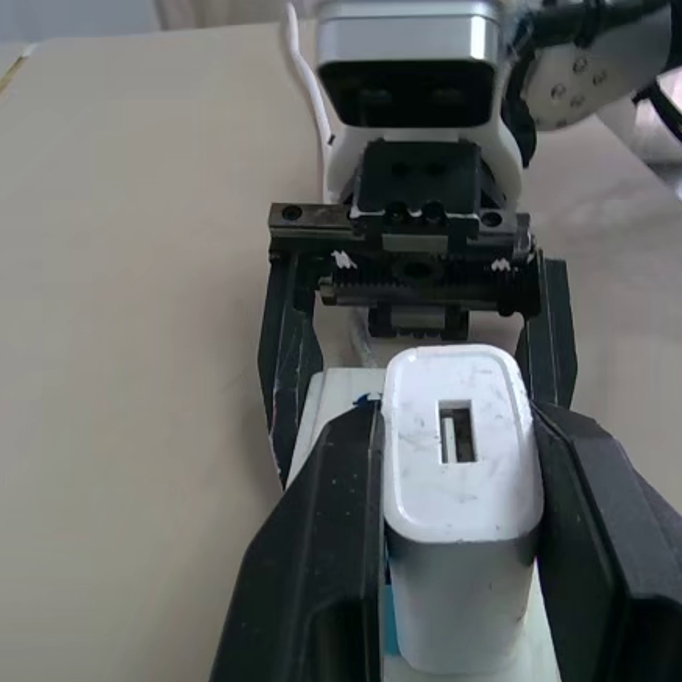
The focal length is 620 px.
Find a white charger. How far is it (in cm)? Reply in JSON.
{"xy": [458, 500], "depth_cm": 8.4}
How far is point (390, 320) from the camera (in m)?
0.210
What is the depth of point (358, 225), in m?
0.168
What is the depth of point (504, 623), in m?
0.096
